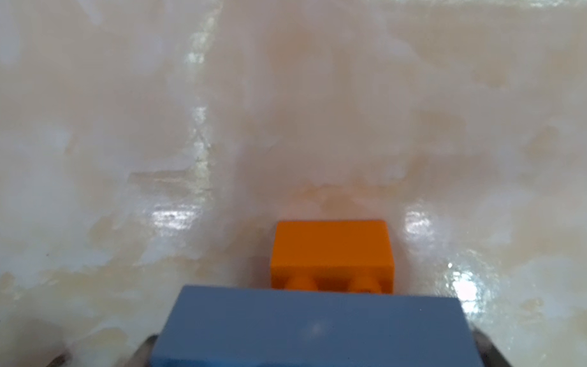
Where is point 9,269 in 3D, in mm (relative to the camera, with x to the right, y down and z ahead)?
(-89, 24, 141)

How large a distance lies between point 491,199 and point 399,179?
0.089 feet

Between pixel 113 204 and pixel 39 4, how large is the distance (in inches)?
2.15

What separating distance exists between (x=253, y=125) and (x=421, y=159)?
0.048 metres

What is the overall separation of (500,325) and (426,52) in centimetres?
8.7

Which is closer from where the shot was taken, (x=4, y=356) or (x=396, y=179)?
(x=396, y=179)

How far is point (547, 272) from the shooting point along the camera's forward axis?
0.435ft

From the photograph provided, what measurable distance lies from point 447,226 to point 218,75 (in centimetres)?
7.7

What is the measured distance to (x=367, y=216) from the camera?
12.8cm

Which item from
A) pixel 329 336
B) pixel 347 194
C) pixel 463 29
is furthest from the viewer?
pixel 347 194

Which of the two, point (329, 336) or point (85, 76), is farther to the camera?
point (85, 76)

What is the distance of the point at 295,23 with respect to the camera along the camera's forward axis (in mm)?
106

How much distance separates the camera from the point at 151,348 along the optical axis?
0.277 feet

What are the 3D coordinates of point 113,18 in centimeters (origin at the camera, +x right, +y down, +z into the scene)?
(-4.6, -4.0, 10.7)

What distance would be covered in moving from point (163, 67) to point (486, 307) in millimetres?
118

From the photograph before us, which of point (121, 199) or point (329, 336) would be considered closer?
point (329, 336)

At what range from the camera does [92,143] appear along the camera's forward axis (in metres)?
0.122

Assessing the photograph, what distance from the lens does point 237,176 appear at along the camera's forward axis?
0.124 m

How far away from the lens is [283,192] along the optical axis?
126 millimetres

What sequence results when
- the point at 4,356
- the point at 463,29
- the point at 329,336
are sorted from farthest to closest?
the point at 4,356 → the point at 463,29 → the point at 329,336

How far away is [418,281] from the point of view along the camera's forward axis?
5.36 inches

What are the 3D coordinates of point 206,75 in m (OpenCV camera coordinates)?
(-0.023, -0.027, 0.113)

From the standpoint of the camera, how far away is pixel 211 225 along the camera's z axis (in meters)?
0.131
